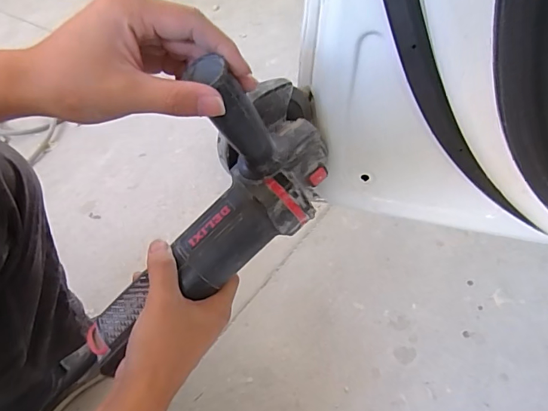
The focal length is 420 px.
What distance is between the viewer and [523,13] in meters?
0.217

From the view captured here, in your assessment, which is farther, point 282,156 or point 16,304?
point 16,304

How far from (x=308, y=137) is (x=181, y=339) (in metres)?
0.198

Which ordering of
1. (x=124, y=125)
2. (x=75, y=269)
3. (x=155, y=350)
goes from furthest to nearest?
(x=124, y=125) > (x=75, y=269) > (x=155, y=350)

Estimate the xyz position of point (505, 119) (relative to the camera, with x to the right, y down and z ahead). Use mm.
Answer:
(145, -54, 263)

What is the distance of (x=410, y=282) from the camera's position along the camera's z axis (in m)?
0.772

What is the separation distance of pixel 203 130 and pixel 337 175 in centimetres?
75.9

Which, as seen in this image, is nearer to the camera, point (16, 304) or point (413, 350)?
point (16, 304)

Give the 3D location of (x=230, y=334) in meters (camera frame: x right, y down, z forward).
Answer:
(-0.077, 0.226, 0.732)

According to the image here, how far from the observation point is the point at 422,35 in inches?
11.66

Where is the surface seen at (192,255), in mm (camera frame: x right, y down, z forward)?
(-69, 43, 352)

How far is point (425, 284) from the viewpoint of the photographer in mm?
766

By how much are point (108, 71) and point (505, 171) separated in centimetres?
27.2

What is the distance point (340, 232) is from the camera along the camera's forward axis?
864 mm

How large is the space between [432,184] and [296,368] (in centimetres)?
41.5

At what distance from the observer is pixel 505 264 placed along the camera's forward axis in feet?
2.548

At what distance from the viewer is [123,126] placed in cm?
115.5

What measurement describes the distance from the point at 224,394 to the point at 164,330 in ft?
1.319

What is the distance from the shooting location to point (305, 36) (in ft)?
1.245

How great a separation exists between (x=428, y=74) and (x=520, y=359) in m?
0.556

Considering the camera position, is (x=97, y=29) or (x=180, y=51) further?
(x=180, y=51)

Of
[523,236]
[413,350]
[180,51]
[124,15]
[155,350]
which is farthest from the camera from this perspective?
[413,350]

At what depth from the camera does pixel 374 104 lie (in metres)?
0.370
